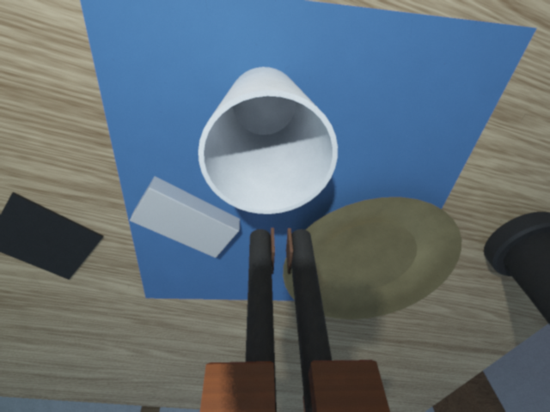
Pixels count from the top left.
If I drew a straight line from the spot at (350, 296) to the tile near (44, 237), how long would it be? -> 36.9 cm
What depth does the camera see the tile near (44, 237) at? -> 34.7 cm
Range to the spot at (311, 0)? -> 23.1 cm
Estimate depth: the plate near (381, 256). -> 39.0 cm
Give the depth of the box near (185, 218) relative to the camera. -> 31.6 cm
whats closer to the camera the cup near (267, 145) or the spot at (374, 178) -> The cup near (267, 145)
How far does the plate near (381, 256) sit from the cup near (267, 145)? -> 21.0 cm
